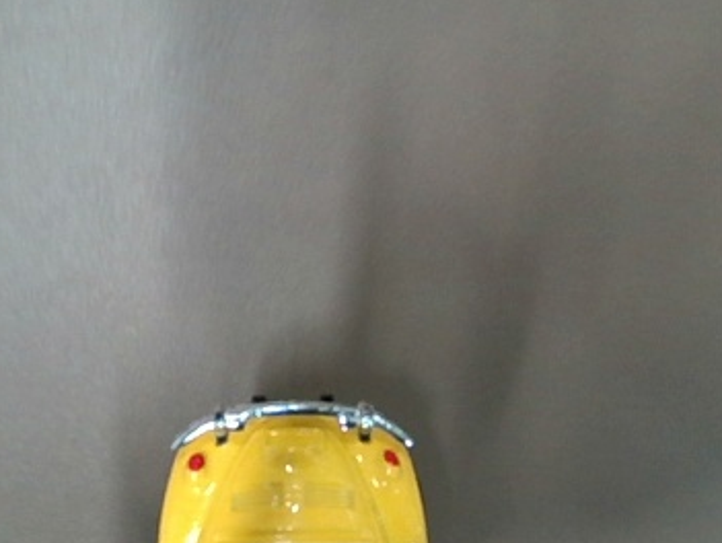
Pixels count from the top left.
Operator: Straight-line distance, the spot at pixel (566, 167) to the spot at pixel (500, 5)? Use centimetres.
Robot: Approximately 3.7 centimetres.
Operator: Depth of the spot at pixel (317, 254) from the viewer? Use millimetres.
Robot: Approximately 174 millimetres.
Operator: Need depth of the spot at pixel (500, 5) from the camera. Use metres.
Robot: I'd say 0.169 metres.
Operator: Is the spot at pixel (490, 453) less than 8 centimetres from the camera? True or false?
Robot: false
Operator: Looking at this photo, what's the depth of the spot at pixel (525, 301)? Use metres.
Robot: Around 0.180 metres.
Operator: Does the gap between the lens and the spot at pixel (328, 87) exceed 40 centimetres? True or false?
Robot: false
